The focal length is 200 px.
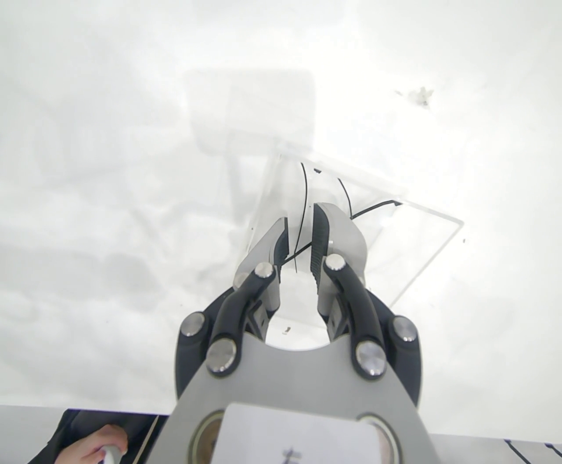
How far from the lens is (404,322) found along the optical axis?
71 millimetres

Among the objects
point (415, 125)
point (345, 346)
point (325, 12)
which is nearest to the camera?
point (345, 346)

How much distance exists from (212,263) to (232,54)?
13.3cm

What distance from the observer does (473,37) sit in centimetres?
9.4

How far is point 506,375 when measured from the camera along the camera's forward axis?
0.742 feet

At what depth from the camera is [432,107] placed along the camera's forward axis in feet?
0.351

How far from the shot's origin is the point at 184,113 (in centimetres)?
10.7

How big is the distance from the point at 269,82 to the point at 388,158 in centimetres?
8.0

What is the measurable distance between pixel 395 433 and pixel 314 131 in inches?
4.76

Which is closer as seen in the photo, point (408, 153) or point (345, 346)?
point (345, 346)

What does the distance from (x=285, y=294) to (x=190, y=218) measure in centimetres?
9.6

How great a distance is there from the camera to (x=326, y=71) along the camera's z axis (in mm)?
99

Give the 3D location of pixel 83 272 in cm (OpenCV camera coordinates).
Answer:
(-16.7, 4.3, 15.2)

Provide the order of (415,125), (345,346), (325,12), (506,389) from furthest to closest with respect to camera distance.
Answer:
1. (506,389)
2. (415,125)
3. (325,12)
4. (345,346)

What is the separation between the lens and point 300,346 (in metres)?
0.195

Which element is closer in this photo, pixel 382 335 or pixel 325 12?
pixel 382 335

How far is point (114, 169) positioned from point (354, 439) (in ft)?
0.547

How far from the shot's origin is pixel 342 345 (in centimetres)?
6.2

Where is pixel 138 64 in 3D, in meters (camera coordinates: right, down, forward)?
(-0.080, -0.076, 0.098)

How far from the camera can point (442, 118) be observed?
109 mm

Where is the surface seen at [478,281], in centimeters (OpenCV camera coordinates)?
(15.0, 5.4, 16.3)

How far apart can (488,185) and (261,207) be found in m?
0.148

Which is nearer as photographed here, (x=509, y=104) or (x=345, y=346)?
(x=345, y=346)
